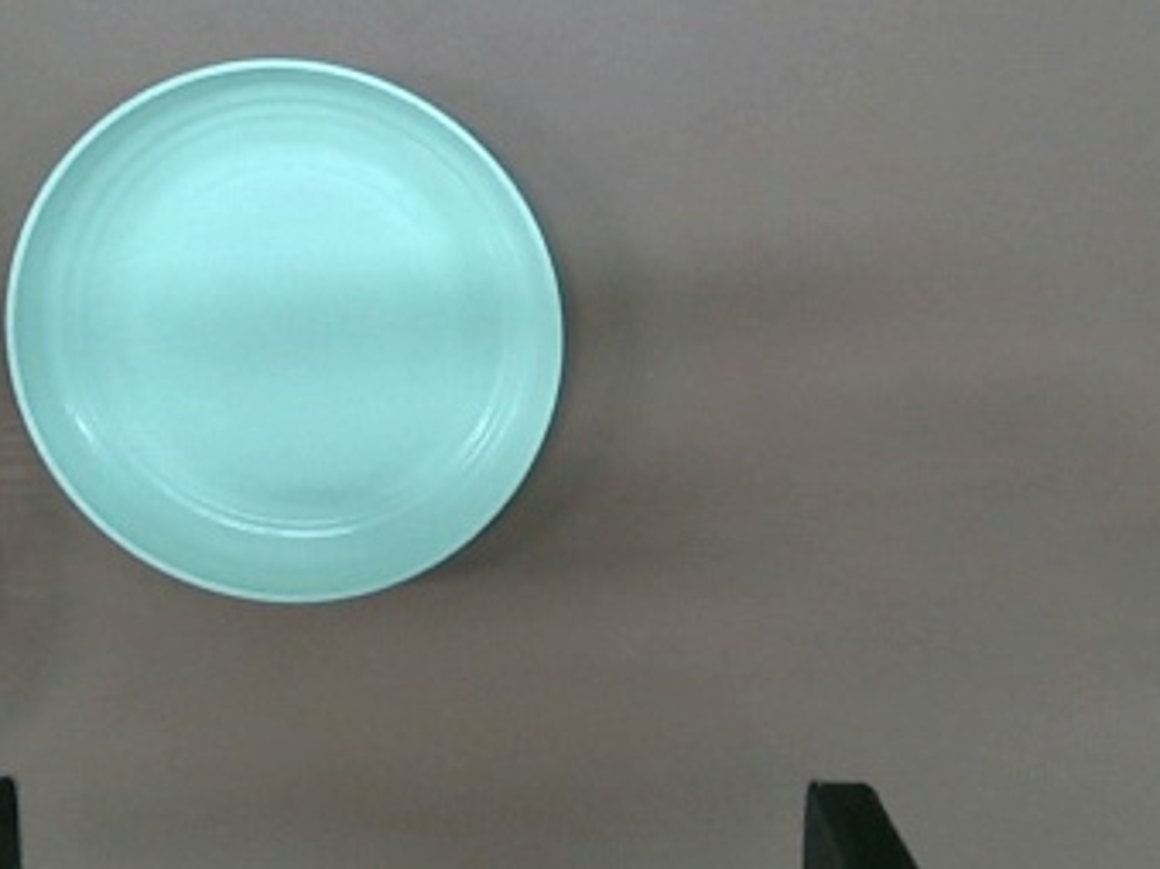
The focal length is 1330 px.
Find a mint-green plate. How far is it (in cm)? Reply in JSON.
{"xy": [289, 330], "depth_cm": 49.2}
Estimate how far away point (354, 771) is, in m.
0.534
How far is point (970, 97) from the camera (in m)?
0.476
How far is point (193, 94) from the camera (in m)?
0.460
